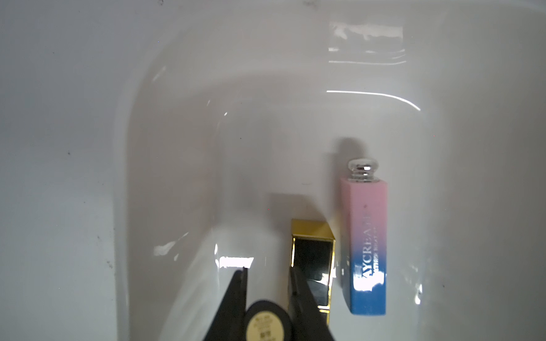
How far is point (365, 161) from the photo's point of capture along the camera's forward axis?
113mm

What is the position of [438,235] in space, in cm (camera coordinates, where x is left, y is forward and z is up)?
(-9.9, 12.8, -3.6)

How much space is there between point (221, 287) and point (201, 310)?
0.022 m

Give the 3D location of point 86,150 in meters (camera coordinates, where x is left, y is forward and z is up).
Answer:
(0.130, 0.140, 0.013)

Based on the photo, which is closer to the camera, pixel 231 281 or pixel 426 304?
pixel 231 281

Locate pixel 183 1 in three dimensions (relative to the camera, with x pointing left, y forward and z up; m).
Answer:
(0.056, 0.124, 0.099)

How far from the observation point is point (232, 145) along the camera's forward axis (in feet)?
0.419

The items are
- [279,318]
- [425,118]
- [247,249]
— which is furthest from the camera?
[247,249]

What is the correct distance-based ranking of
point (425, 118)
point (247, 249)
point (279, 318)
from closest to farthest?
1. point (279, 318)
2. point (425, 118)
3. point (247, 249)

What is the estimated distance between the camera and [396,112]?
11.8 centimetres

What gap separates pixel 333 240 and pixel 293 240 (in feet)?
0.069

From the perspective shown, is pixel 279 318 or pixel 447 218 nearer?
pixel 279 318

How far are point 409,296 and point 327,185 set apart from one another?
8.2 centimetres

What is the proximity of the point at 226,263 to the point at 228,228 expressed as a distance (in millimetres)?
23

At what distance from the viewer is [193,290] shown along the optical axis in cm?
14.6

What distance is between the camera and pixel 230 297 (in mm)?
76

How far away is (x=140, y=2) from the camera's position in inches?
4.97

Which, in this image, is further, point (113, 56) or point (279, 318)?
point (113, 56)

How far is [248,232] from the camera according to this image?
0.452 ft

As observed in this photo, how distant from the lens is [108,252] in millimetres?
148

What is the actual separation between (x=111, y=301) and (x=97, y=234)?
4.8 centimetres

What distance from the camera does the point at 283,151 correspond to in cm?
12.7

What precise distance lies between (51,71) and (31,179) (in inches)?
2.93
